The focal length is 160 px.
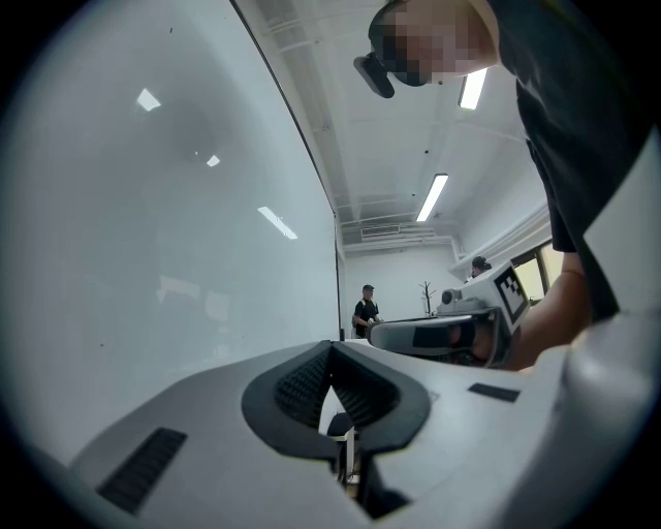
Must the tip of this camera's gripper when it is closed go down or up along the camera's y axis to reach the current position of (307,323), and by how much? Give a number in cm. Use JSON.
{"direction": "down", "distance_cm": 8.6}

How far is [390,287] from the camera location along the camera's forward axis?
141.05 inches

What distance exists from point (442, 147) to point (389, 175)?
39.03 inches

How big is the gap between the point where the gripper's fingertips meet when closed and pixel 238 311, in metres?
0.123

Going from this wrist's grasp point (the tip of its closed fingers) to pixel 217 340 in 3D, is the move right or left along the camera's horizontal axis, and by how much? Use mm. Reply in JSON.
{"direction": "left", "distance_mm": 119}

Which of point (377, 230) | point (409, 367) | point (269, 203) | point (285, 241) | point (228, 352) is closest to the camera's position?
point (409, 367)

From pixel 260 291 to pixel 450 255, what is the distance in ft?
15.173

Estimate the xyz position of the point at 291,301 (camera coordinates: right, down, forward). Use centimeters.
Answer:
(-7.3, 7.2, 28.5)

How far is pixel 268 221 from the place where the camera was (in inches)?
9.11

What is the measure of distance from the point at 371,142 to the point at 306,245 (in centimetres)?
240.0

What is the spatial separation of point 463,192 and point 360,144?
94.63 inches

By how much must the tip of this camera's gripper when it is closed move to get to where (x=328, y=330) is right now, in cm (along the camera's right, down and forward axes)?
(-1.3, 17.1, 38.8)

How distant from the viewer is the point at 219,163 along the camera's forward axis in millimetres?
136

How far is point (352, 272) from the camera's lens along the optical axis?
3.863 m

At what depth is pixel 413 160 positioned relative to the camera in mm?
2142

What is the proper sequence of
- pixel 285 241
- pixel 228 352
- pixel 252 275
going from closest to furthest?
pixel 228 352
pixel 252 275
pixel 285 241

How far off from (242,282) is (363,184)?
3008 mm

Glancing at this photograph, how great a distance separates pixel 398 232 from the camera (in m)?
3.485

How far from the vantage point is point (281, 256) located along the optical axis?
266 mm

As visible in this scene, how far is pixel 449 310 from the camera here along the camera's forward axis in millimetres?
167

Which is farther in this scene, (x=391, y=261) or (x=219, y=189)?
(x=391, y=261)

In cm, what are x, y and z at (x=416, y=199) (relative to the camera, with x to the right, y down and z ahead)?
(186.6, -137.4, 298.2)

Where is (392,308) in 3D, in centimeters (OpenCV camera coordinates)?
(146.8, 105.9, 343.4)

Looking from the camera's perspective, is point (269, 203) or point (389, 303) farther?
point (389, 303)

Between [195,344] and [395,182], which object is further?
[395,182]

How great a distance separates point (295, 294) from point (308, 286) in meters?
0.071

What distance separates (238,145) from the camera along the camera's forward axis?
0.160m
